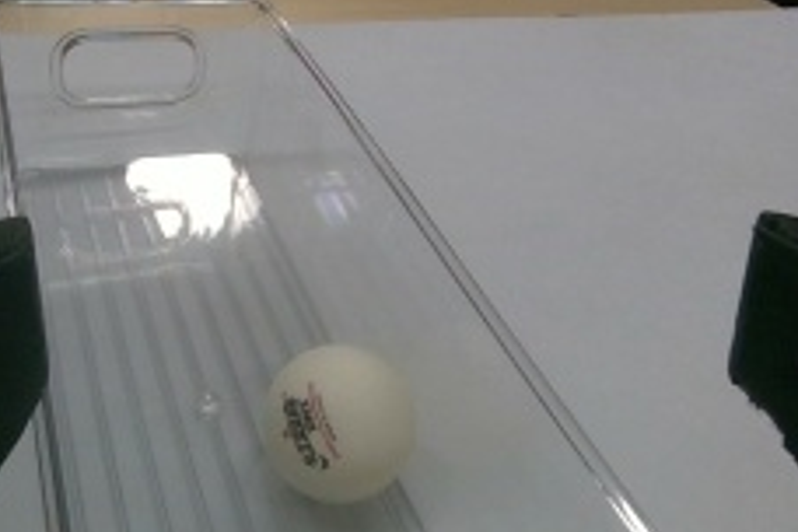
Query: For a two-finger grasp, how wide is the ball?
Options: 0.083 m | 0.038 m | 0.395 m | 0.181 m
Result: 0.038 m
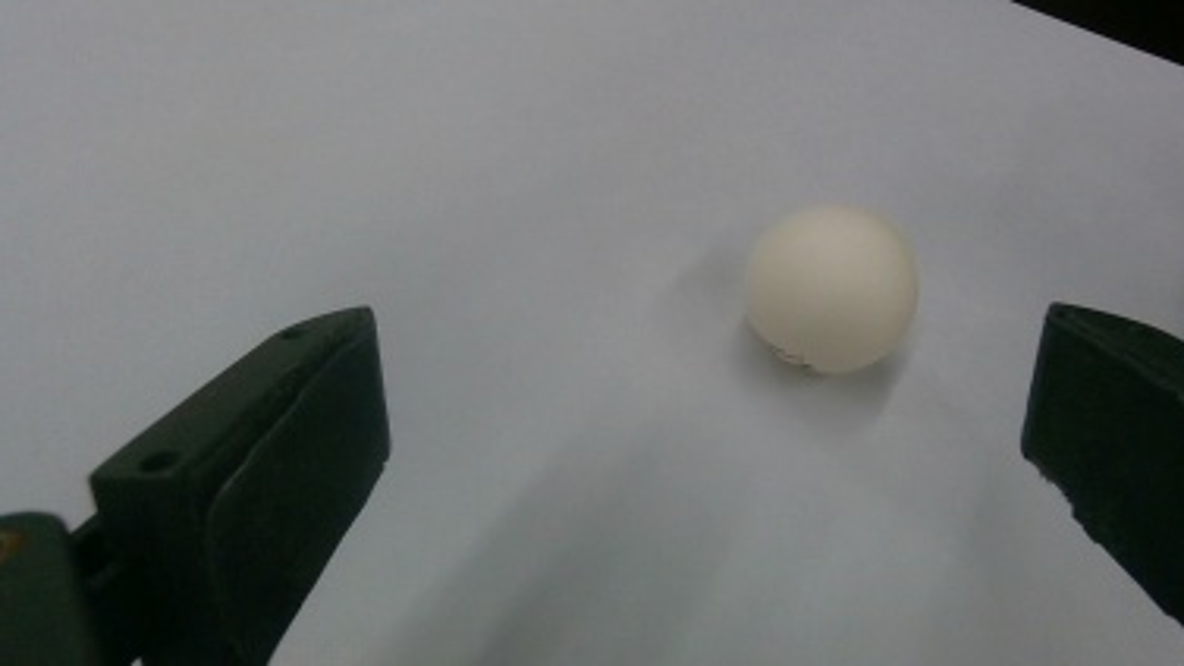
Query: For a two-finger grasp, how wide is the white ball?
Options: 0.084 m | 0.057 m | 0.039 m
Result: 0.039 m
